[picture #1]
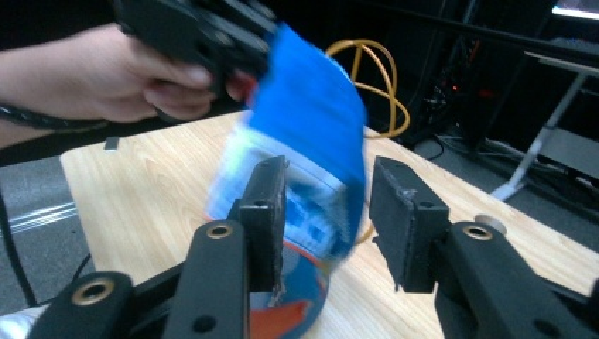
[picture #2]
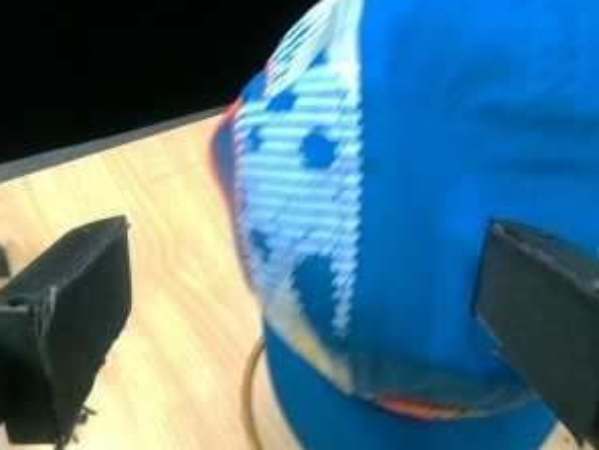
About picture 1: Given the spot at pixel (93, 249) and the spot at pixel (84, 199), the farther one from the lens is the spot at pixel (84, 199).
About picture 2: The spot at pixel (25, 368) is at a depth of 0.061 m.
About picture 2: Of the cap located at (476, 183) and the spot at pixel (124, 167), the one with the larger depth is the spot at pixel (124, 167).
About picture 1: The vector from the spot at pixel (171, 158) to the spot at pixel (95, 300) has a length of 0.544 m.
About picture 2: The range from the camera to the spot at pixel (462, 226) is 0.121 m.
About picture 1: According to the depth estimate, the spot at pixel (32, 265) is 1.023 m from the camera.
